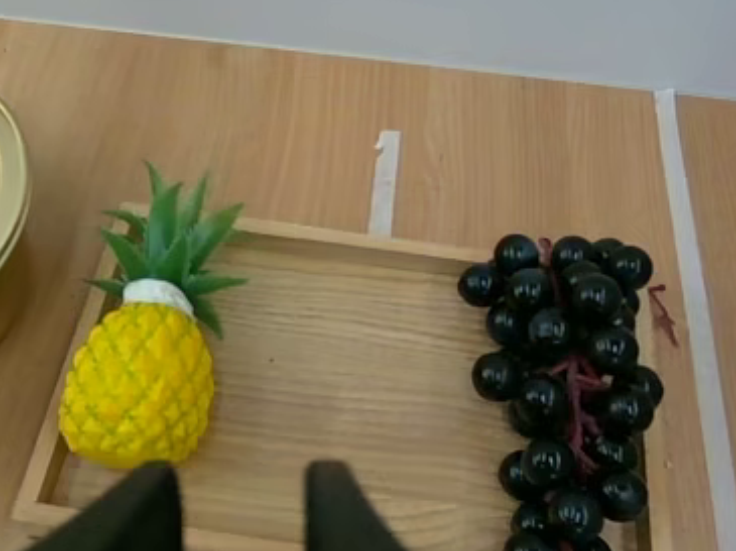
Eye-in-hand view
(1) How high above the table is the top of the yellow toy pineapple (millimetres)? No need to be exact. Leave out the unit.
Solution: 69
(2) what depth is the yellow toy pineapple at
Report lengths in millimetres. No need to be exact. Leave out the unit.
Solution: 294
